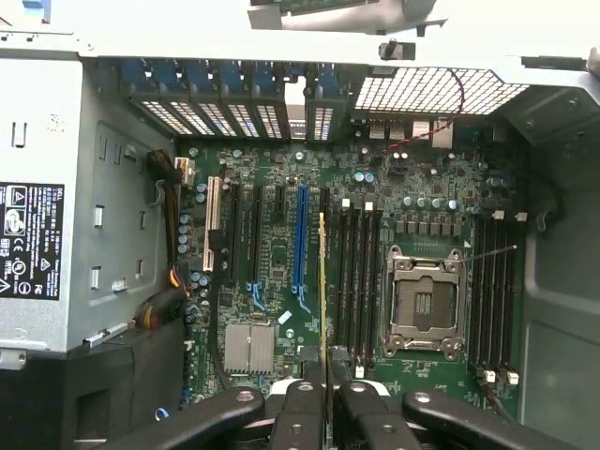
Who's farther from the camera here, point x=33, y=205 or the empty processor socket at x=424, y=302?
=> The empty processor socket at x=424, y=302.
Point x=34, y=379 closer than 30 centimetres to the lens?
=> Yes.
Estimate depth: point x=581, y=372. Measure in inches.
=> 10.5 inches.
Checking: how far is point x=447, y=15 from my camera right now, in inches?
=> 14.2 inches.
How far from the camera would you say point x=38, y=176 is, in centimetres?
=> 20.3 centimetres.
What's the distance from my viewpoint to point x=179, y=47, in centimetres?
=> 19.7 centimetres.
